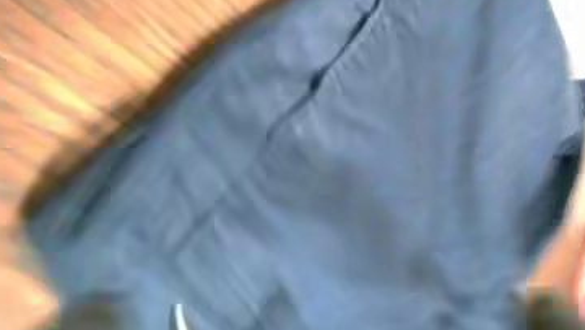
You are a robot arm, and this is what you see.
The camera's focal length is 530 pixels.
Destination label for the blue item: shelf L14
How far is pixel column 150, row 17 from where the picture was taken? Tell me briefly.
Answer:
20.5 cm, roughly.
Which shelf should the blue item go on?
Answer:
The blue item should go on shelf L14.
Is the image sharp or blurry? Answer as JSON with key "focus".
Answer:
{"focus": "blurry"}
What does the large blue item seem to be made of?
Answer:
It seems to be made of fabric.
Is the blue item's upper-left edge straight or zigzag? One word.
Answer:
Straight
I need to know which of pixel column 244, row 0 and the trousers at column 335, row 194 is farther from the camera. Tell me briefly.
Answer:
Farther: the trousers at column 335, row 194
